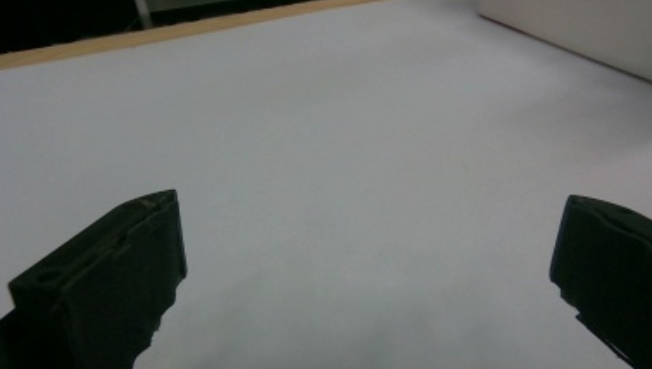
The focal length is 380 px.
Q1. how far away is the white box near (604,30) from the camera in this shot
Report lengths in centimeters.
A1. I'd say 34.3 cm.

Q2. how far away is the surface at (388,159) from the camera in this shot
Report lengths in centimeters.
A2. I'd say 24.6 cm.

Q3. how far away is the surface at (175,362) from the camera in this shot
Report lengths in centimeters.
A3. I'd say 14.8 cm.

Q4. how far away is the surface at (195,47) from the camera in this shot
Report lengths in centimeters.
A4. I'd say 37.4 cm.

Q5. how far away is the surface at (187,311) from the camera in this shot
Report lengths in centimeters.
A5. I'd say 16.4 cm.

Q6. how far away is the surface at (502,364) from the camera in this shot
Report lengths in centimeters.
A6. I'd say 14.8 cm.

